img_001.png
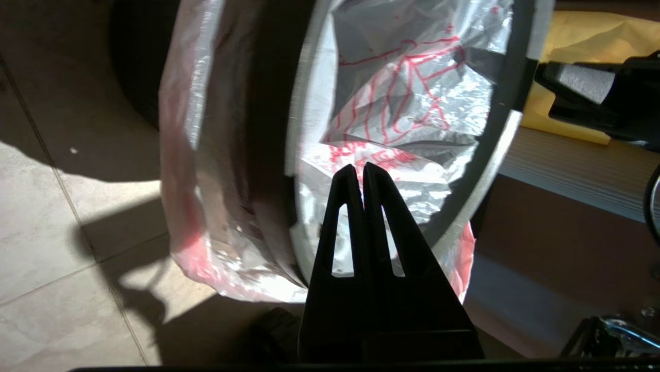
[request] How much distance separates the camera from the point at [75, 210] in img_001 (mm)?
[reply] 339 millimetres
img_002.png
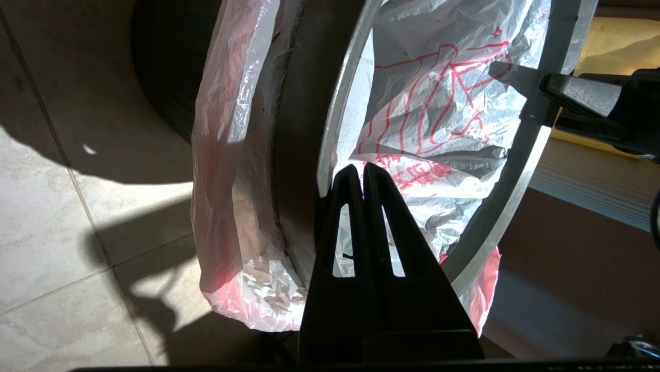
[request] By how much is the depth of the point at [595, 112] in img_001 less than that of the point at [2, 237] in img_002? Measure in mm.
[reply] 44 millimetres
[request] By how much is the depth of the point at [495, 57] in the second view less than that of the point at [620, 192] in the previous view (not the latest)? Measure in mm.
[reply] 442 millimetres
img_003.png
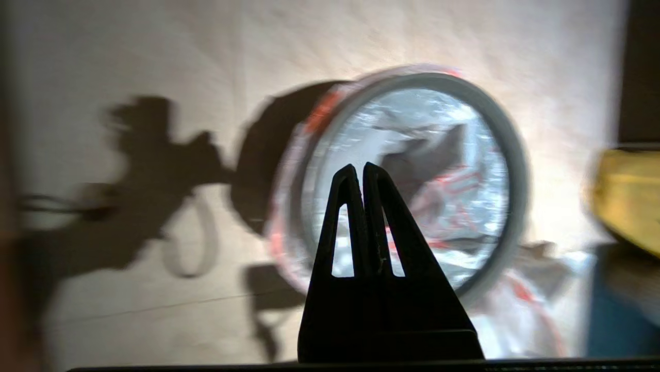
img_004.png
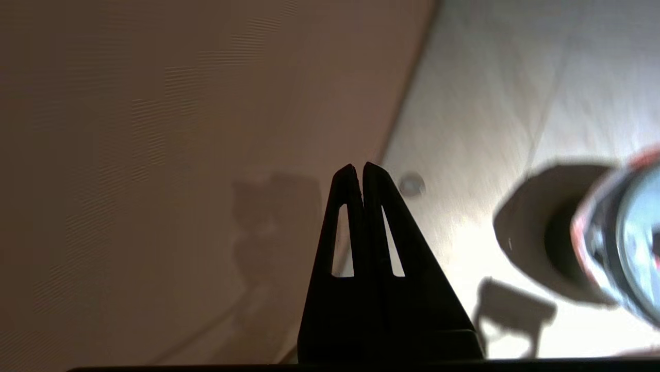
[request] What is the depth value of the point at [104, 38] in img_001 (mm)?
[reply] 304 millimetres
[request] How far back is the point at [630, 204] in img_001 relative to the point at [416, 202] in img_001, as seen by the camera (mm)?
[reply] 393 millimetres
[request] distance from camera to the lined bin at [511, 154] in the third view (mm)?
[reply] 366 millimetres
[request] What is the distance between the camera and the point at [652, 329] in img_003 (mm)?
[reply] 850 millimetres
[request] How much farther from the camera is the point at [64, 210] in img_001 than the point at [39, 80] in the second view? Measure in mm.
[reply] 73 millimetres
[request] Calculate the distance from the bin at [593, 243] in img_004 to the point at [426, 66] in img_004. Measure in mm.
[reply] 523 millimetres
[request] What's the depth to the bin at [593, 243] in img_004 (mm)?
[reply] 450 millimetres
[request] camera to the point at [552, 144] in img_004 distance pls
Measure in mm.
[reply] 714 millimetres
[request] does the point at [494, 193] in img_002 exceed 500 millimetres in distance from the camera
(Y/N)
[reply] N
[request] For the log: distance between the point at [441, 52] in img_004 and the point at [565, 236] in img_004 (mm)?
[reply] 485 millimetres
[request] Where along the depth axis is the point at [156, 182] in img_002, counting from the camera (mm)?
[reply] 354 millimetres
